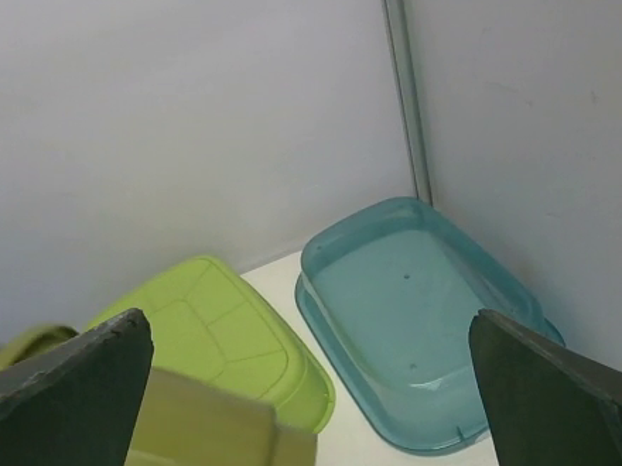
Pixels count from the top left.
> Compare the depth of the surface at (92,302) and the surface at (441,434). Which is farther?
the surface at (92,302)
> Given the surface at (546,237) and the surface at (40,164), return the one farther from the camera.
the surface at (40,164)
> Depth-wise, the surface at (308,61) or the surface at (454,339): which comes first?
the surface at (454,339)
